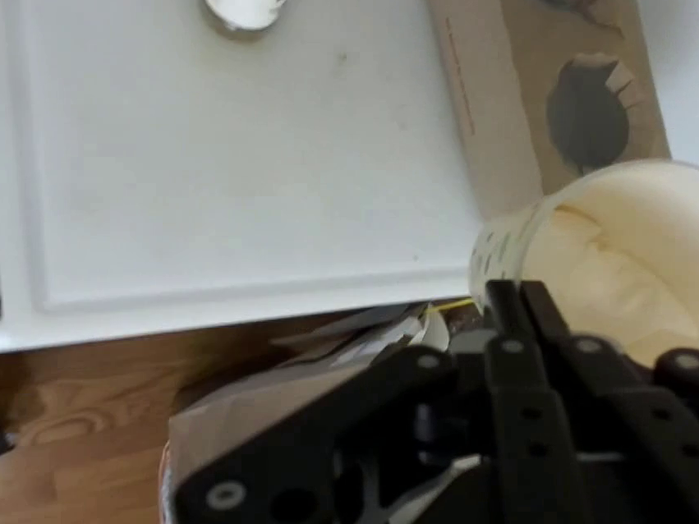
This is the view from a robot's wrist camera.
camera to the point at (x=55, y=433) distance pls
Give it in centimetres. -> 114.9 centimetres.
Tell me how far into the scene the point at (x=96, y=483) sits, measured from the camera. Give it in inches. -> 46.1 inches.
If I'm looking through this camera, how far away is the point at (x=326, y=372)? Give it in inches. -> 21.2 inches.
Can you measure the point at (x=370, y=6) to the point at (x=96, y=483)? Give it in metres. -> 1.083 metres.
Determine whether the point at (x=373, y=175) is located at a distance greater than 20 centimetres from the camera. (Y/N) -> Y.
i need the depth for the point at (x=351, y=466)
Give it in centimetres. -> 9.9 centimetres.
